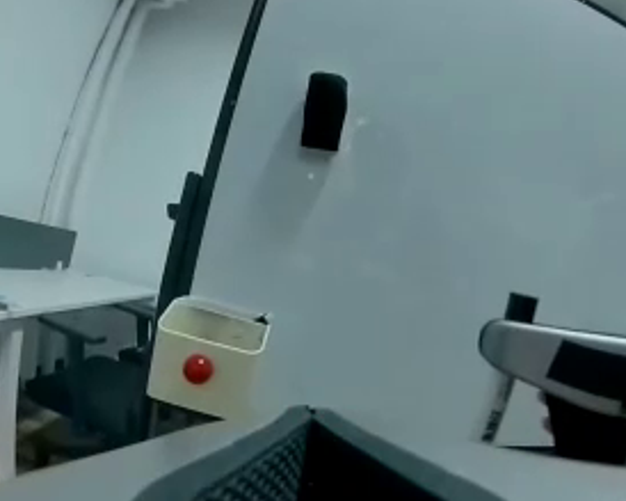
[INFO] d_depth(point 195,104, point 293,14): 153.6 cm.
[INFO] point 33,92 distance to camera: 142.4 cm.
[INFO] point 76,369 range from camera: 98.5 cm.
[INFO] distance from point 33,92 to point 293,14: 179.5 cm.
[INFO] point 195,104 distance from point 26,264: 135.5 cm.
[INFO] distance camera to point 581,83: 50.2 cm.
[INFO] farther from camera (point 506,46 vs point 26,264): Point 26,264.
